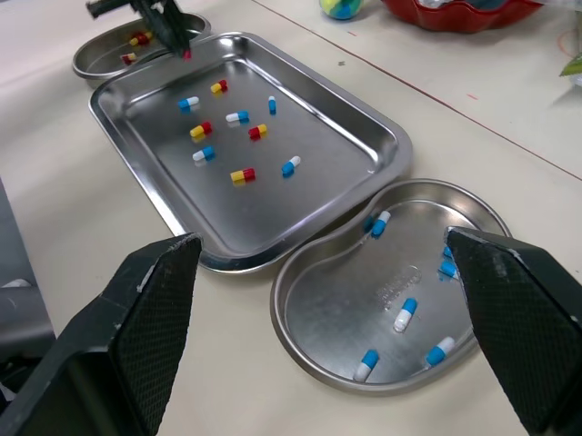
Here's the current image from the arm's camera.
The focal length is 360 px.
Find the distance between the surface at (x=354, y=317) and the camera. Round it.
Approximately 0.23 m

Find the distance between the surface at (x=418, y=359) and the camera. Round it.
Approximately 0.21 m

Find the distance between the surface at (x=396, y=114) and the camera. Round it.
Approximately 0.35 m

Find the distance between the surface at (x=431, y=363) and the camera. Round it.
Approximately 0.21 m

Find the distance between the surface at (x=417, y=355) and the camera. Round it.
Approximately 0.22 m

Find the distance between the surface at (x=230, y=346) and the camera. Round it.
Approximately 0.23 m

